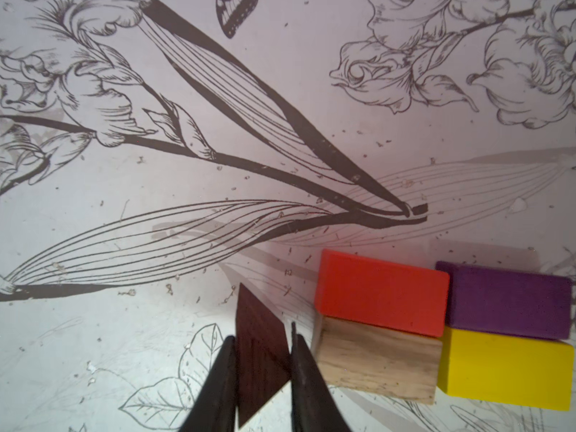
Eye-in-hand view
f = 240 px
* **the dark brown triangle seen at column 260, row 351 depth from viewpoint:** 83 mm
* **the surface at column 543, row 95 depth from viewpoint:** 154 mm
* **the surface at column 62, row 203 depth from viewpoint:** 122 mm
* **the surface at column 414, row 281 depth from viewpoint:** 127 mm
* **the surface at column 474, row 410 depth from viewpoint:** 147 mm
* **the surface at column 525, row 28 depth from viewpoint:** 153 mm
